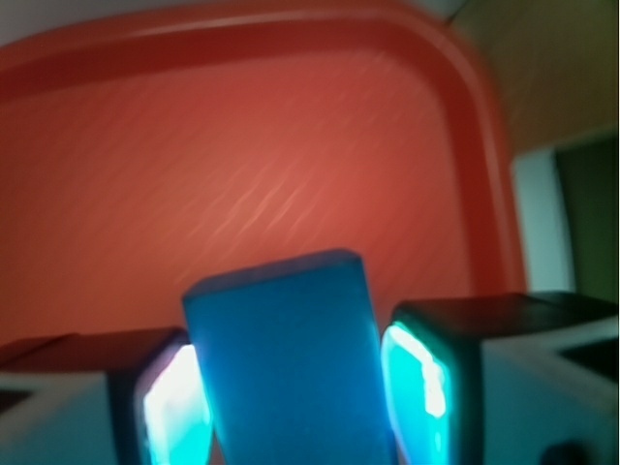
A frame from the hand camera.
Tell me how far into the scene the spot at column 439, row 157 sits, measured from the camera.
14.1 cm.

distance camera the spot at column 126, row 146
13.2 cm.

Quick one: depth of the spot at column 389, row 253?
14.0 cm.

